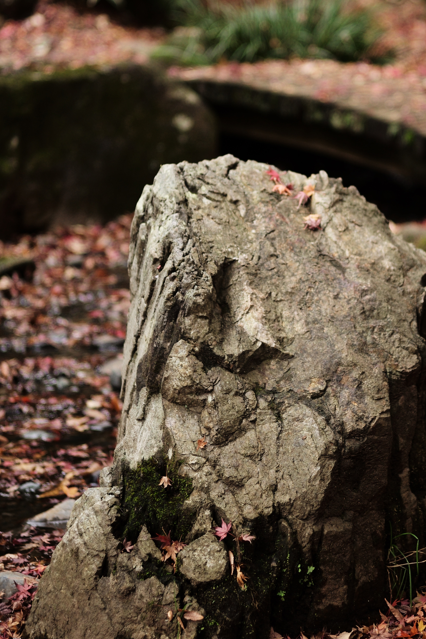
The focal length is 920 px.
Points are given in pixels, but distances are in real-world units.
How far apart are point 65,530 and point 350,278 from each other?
4.87 feet

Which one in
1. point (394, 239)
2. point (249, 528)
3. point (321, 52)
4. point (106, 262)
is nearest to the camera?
point (249, 528)

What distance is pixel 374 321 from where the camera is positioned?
10.00ft

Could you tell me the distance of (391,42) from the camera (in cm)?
987

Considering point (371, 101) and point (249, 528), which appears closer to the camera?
point (249, 528)

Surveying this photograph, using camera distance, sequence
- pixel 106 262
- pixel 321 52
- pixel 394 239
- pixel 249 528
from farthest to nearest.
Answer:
pixel 321 52 > pixel 106 262 > pixel 394 239 > pixel 249 528

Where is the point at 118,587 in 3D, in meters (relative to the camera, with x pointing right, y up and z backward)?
(-0.27, -0.78, -2.87)

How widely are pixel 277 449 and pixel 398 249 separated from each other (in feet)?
2.91

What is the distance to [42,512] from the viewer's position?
155 inches

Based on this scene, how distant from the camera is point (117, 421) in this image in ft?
15.1

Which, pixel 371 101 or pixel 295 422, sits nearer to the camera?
pixel 295 422

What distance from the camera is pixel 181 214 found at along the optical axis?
3.06m

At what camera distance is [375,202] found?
28.6 ft

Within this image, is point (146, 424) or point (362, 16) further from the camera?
point (362, 16)

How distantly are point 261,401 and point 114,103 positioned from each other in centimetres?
493

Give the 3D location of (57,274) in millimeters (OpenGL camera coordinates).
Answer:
(-1090, 324, -6640)

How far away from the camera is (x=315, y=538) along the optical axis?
2.88m

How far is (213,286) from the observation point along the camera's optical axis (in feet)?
9.80

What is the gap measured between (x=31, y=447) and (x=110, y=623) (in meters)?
1.74

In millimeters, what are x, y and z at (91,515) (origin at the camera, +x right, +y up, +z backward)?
(-361, -586, -2923)

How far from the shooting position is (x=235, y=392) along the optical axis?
295 centimetres

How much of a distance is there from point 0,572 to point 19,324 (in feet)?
8.58

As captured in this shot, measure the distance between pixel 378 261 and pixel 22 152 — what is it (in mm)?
4552
